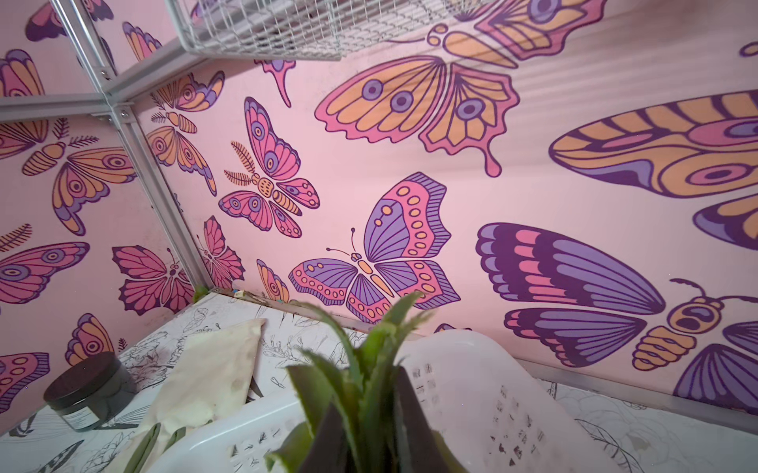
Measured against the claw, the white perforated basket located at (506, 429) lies right.
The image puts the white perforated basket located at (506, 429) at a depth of 0.192 meters.
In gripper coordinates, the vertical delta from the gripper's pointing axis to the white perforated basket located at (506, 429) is 0.117 meters down.
